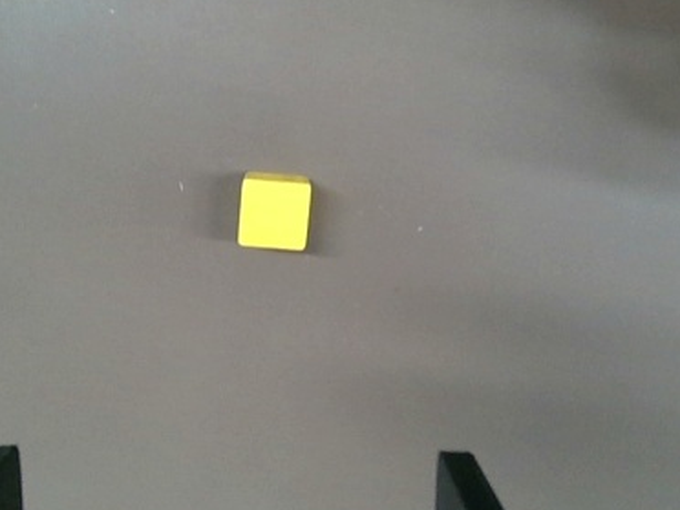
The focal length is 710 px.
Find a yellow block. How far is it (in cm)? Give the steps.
Position in the image: (275, 200)
Edges: (271, 247), (278, 174)
Apparent span = sqrt((278 - 271)^2 + (247 - 174)^2) = 73 px
True span ≈ 5.4 cm
Depth = focal length * true span / apparent span = 710 * 5.4 / 73 = 52.5 cm
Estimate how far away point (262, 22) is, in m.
0.540
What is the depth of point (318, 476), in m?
0.599
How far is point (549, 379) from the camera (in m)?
0.579
